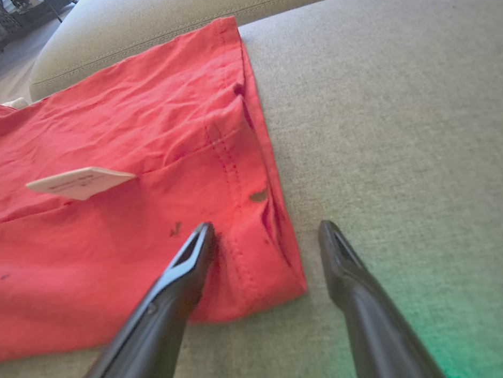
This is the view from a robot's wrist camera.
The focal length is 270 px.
I'd like the distance from the camera to the red garment at (43, 263). (in cm) Answer in JSON. Answer: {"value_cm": 12.3}
The white care label at (79, 184) length, in cm? Answer in JSON. Answer: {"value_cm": 4.4}
From the camera, how far is the white care label at (79, 184), in cm? Answer in JSON. Answer: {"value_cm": 12.7}
